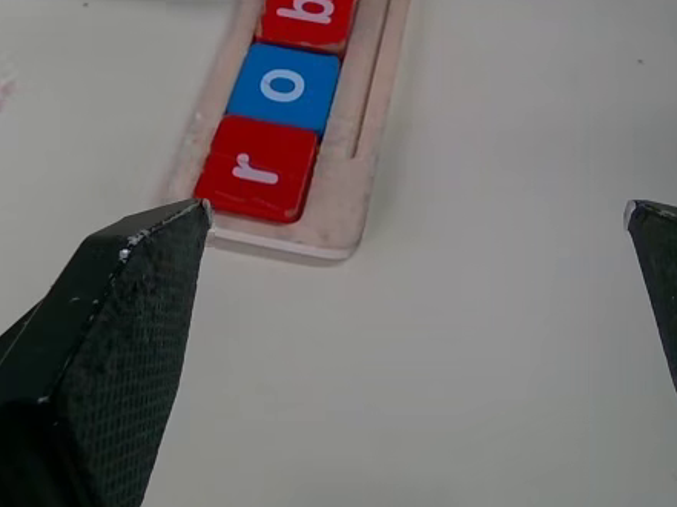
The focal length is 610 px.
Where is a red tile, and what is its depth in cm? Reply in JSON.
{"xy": [258, 169], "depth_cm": 17.8}
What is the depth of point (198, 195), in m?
0.17
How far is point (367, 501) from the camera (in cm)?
14.4
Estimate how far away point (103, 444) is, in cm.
6.4
